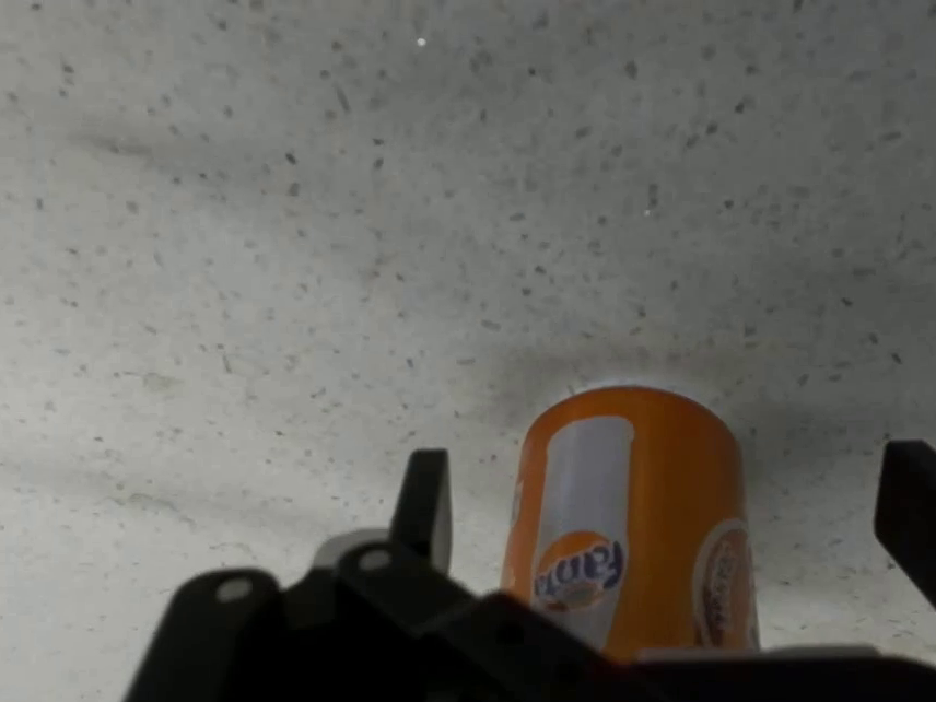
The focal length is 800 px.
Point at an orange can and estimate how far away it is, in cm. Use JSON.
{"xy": [624, 564], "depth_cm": 14.7}
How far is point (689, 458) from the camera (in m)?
0.167
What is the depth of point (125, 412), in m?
0.222
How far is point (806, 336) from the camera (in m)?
0.170
